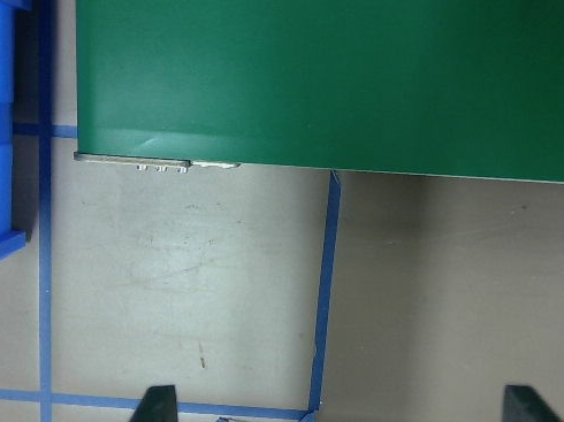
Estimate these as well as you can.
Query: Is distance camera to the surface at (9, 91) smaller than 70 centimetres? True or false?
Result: True
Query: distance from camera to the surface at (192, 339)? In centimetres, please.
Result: Roughly 49.1 centimetres.
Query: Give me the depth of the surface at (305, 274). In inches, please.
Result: Roughly 18.6 inches from the viewpoint.
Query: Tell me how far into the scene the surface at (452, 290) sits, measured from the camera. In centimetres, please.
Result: Roughly 47.0 centimetres from the viewpoint.
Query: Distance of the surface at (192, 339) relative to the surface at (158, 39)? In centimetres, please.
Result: About 26.3 centimetres.
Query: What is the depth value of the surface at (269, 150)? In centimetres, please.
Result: 38.0 centimetres.
